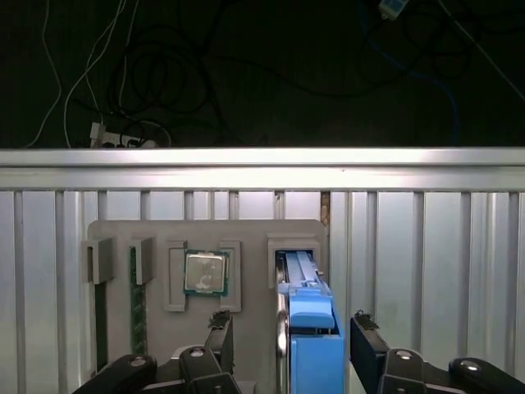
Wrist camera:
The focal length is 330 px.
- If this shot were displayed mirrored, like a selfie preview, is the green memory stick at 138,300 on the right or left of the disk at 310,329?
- right
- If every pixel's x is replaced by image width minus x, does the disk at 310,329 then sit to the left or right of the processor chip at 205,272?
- left
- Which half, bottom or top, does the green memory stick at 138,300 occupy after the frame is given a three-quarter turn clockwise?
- bottom
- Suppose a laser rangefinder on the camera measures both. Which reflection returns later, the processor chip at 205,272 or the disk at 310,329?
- the processor chip
